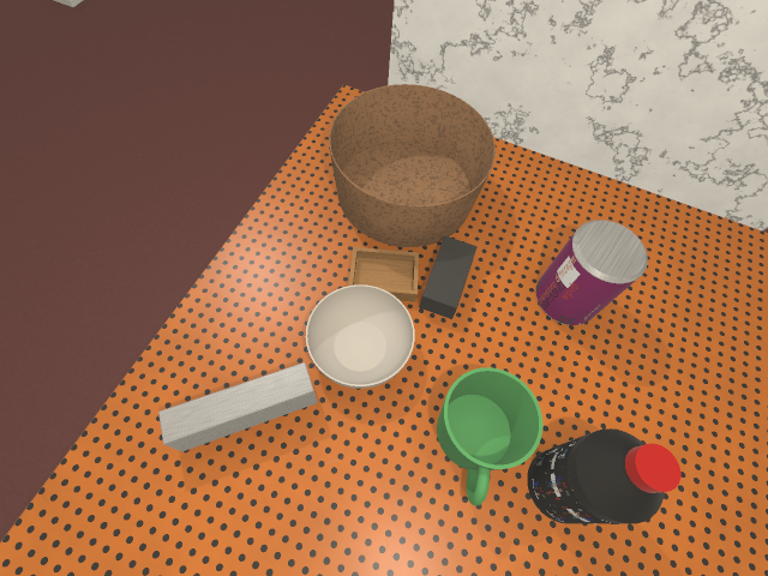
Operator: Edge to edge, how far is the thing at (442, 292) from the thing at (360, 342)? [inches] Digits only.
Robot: 1.1
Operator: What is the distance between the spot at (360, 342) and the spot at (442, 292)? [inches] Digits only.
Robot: 4.2
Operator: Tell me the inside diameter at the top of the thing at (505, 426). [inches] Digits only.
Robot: 3.2
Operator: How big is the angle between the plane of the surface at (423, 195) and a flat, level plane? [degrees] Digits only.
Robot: 0
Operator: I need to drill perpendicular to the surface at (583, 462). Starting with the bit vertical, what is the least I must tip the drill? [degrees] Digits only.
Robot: 57
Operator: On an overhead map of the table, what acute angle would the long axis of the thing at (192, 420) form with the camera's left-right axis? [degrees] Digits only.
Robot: 21
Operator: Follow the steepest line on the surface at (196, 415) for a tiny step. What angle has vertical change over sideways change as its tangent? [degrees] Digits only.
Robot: 0
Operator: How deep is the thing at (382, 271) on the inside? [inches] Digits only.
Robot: 0.6
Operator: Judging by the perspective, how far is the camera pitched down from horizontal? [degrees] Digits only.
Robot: 62
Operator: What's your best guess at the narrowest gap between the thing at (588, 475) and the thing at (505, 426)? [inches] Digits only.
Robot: 0.7
